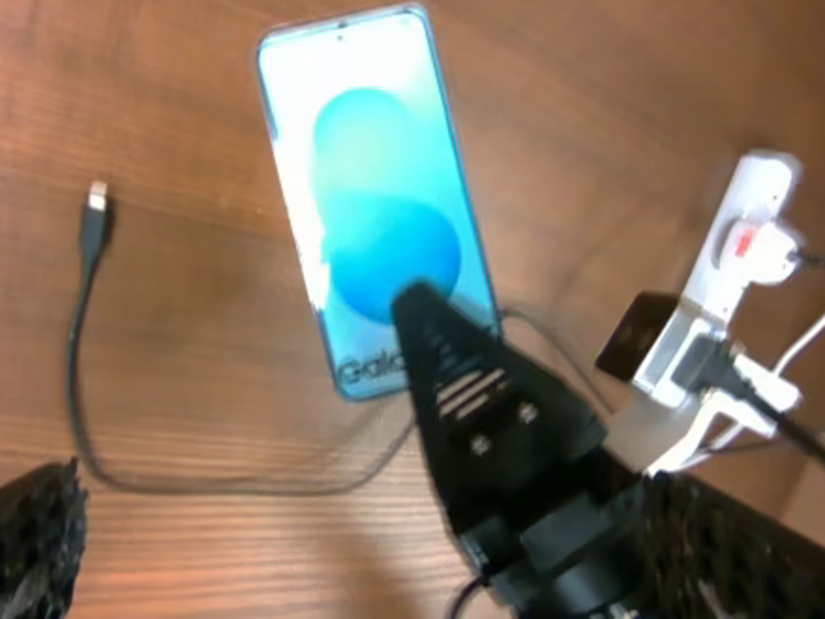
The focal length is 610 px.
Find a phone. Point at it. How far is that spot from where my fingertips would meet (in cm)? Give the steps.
Where the fingertips would meet: pixel (372, 498), depth: about 9.5 cm
Phone: pixel (362, 134), depth: about 23.2 cm
Ahead = object depth - fingertip depth = 23.2 - 9.5 = 13.7 cm
Right of the fingertips: about -0.5 cm
Down from the fingertips: about -9.1 cm
Distance = sqrt(ahead^2 + right^2 + down^2) = sqrt(13.7^2 + (-0.5)^2 + (-9.1)^2) = 16.5 cm
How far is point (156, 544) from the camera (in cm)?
36.8
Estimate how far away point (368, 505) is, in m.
0.440
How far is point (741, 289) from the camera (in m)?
0.547
